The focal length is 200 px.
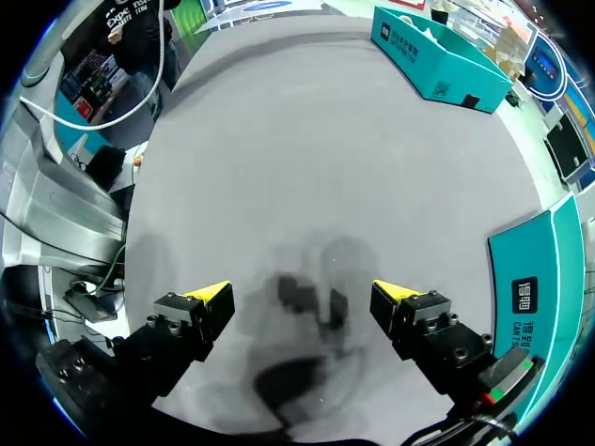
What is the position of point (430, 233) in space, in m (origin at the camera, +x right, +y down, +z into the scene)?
(0.187, 0.017, 0.235)

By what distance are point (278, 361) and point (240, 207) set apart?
21.2cm

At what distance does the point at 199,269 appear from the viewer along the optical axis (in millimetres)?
245

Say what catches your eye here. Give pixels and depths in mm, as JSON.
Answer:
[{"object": "table", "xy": [278, 139], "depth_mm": 296}]

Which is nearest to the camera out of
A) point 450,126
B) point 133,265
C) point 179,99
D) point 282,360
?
point 282,360

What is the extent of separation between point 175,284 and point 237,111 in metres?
0.320

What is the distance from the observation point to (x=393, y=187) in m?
0.259

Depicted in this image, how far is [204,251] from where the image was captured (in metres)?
0.252

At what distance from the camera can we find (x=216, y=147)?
0.991 feet

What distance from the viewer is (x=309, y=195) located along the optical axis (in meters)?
0.264

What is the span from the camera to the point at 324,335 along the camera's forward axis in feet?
0.694

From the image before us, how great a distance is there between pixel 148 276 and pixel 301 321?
0.244 meters

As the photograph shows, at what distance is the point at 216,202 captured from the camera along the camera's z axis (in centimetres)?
27.2

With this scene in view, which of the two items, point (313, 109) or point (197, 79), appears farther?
point (197, 79)

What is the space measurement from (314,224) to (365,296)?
4.37 inches

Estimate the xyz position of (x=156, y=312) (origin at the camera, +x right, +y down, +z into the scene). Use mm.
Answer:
(-62, 40, 65)

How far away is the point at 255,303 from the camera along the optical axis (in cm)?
22.9

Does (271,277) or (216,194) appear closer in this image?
(271,277)
